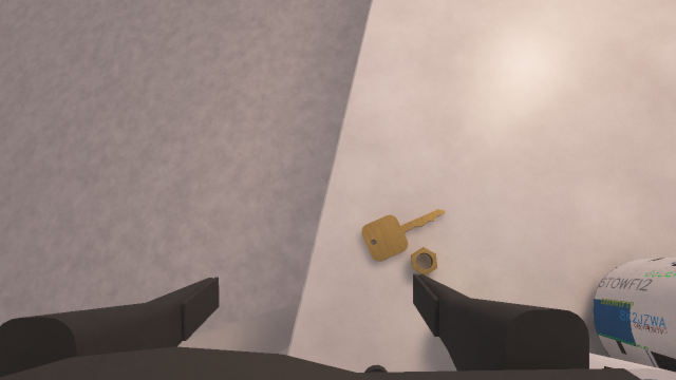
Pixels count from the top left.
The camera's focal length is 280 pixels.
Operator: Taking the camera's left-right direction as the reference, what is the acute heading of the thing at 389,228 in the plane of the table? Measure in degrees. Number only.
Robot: 22
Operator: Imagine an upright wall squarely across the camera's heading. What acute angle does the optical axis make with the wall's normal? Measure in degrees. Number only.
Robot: 70
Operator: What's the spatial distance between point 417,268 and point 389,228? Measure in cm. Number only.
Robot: 3.3
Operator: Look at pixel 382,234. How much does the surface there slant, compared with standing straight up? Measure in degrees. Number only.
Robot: 90
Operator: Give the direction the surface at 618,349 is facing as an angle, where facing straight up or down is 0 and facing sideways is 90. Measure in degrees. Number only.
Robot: 90
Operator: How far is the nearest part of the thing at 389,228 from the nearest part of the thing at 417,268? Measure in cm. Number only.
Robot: 0.5
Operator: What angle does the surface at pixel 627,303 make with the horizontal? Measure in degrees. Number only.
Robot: 90
